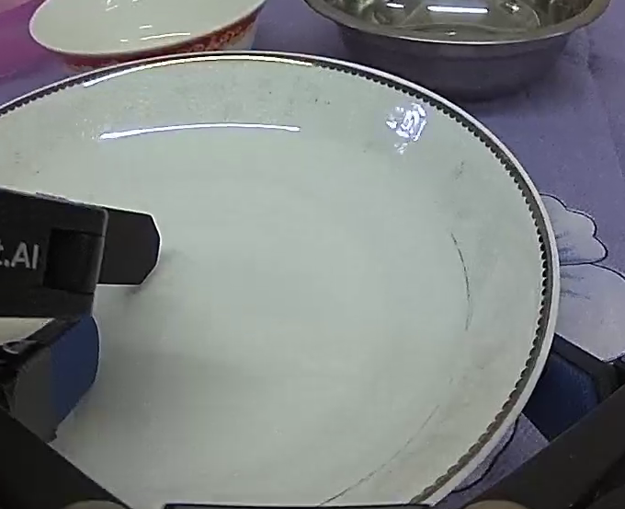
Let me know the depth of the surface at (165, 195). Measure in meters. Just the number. 0.182
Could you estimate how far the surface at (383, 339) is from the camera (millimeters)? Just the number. 147
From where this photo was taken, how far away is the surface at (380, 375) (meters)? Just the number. 0.141
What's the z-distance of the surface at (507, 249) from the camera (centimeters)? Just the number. 14.0
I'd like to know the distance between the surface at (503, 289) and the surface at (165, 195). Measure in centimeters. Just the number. 9.3
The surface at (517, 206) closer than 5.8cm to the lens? no
